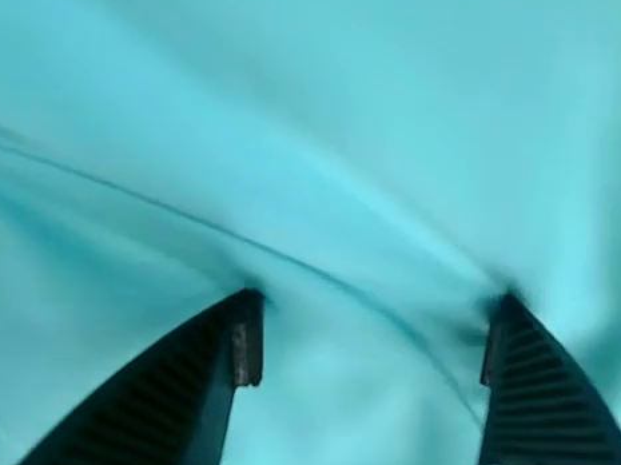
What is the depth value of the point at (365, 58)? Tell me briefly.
0.111 metres, roughly.
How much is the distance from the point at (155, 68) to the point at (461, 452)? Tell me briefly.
It comes to 0.114 metres.
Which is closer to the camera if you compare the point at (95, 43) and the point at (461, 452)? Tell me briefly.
I'd say the point at (95, 43).
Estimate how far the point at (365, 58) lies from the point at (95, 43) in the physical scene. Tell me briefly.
0.049 metres
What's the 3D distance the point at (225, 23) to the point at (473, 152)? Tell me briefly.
The distance is about 0.054 metres.
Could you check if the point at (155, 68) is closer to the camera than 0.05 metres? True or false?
false
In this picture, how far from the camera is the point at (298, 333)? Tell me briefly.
That's 0.136 metres.
